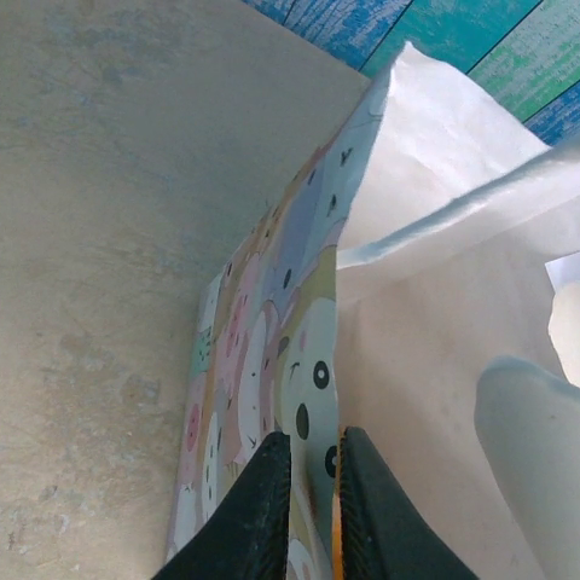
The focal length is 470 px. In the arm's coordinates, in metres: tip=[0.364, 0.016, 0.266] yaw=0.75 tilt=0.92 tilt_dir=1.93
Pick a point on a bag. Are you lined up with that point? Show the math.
Bag: at (381, 284)
Where the gripper would land, going straight down: (311, 454)
Gap right in the image ≈ 0.119 m
Gap up in the image ≈ 0.107 m
Image right, in the arm's axes = (cos(yaw), sin(yaw)) = (cos(0.75), sin(0.75)) = (0.732, 0.682)
Image up, in the arm's axes = (-sin(yaw), cos(yaw)) = (-0.682, 0.732)
Move = gap right * image right + gap up * image up = 0.119 * (0.732, 0.682) + 0.107 * (-0.682, 0.732) = (0.014, 0.159) m
Goal = tip + move = (0.364, 0.016) + (0.014, 0.159) = (0.378, 0.175) m
Length of the move = sqrt(0.014^2 + 0.159^2) = 0.160 m
Lined up (within 0.02 m)? 0.160 >= 0.02, so no
